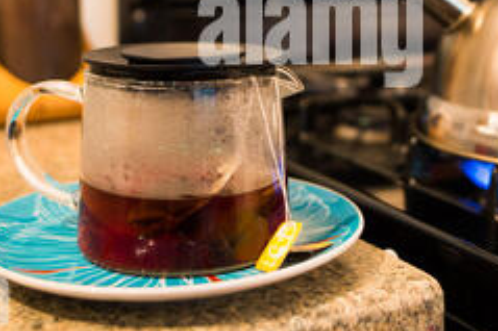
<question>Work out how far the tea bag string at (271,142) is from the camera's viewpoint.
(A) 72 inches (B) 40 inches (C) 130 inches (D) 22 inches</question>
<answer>D</answer>
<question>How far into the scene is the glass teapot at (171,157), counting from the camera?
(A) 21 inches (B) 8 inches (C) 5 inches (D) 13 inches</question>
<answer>A</answer>
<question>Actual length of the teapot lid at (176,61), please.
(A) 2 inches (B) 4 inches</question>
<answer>B</answer>
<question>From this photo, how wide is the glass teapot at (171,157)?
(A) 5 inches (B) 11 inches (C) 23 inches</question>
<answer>A</answer>
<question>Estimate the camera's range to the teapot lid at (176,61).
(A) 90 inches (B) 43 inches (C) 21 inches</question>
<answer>C</answer>
